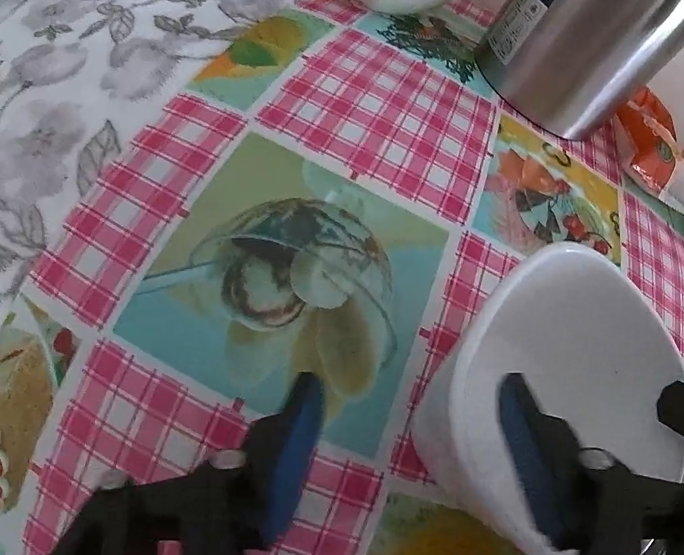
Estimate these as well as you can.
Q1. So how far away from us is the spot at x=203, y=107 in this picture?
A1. ~19.1 centimetres

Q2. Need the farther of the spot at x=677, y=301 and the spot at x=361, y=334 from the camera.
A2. the spot at x=677, y=301

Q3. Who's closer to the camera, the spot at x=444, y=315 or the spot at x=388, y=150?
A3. the spot at x=444, y=315

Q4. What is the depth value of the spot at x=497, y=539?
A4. ~13.8 centimetres

